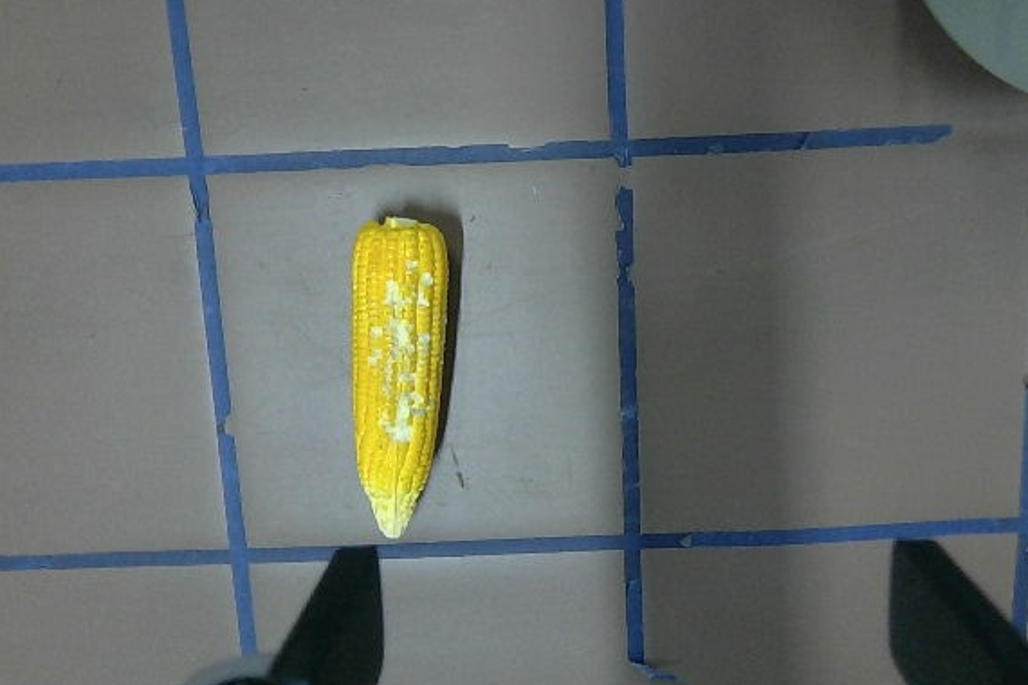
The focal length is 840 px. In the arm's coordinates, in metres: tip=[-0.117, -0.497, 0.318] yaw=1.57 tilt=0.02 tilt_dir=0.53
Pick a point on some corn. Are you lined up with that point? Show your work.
Corn: pixel (401, 253)
Going straight down, the gripper lands at: (584, 291)
Error right in the image ≈ -0.096 m
Error up in the image ≈ 0.030 m
Image right, in the arm's axes = (cos(yaw), sin(yaw)) = (cos(1.57), sin(1.57)) = (0.001, 1.000)
Image up, in the arm's axes = (-sin(yaw), cos(yaw)) = (-1.000, 0.001)
Move = error right × image right + error up × image up = -0.096 × (0.001, 1.000) + 0.030 × (-1.000, 0.001) = (-0.030, -0.096) m
New position = tip + move = (-0.117, -0.497) + (-0.030, -0.096) = (-0.147, -0.593) m
Length of the move = √((-0.030)² + (-0.096)²) = 0.101 m
Lined up (within 0.02 m)? 0.101 ≥ 0.02, so no
